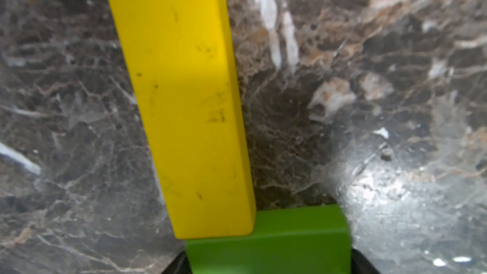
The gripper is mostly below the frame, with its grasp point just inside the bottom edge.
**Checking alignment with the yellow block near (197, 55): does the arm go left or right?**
Confirmed: left.

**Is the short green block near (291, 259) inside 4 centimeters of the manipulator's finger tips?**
yes

